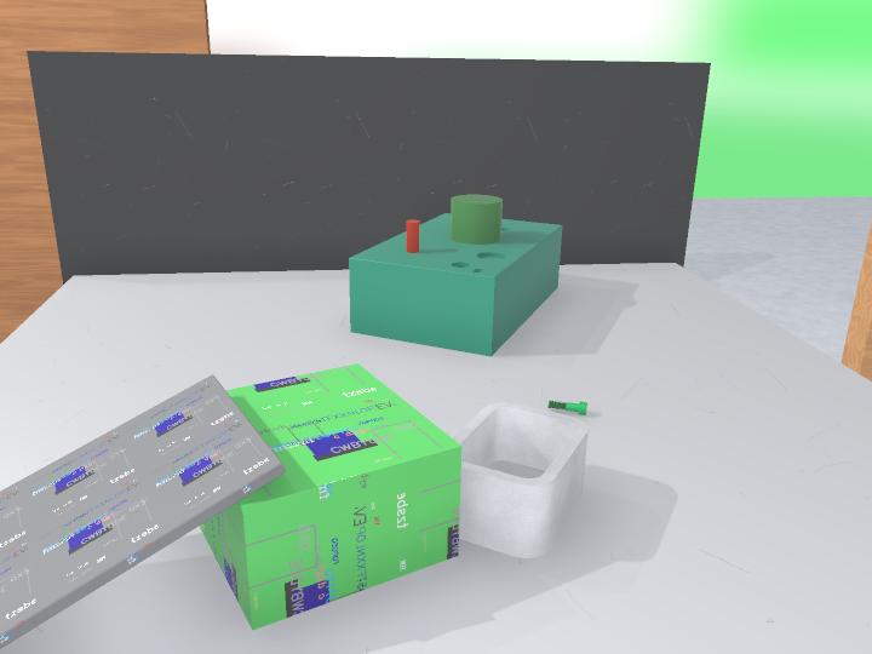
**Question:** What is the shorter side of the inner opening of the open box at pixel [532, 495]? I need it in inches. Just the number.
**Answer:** 2

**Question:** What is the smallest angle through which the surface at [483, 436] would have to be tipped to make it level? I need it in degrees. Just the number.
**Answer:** 90

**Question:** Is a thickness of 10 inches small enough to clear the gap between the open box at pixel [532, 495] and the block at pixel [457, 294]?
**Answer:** no

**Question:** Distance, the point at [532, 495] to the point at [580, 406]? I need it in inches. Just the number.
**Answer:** 7

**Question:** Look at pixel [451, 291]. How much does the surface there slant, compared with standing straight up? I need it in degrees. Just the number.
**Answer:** 0

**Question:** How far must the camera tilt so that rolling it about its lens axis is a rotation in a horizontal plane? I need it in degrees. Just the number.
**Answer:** 70

